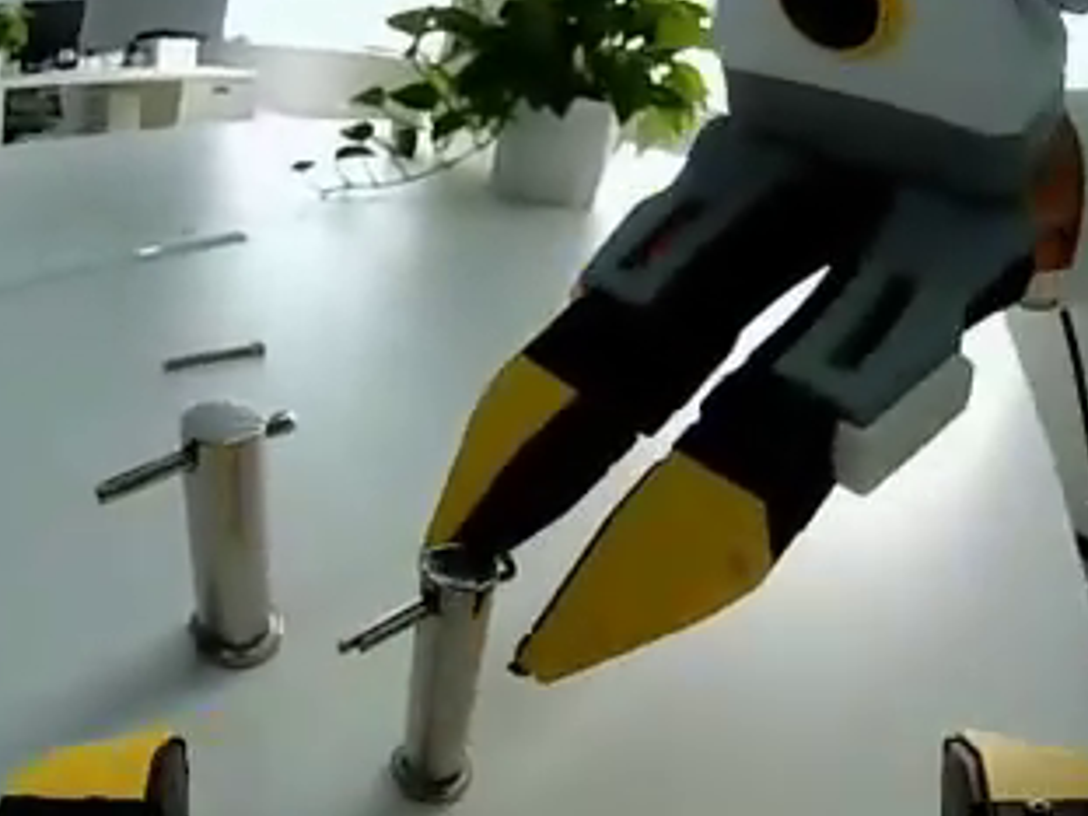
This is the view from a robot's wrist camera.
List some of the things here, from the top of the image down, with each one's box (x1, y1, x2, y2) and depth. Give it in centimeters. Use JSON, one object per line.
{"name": "silver metal cylinder", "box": [182, 399, 294, 669], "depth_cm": 16.5}
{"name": "silver metal cylinder", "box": [388, 546, 511, 805], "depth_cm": 14.3}

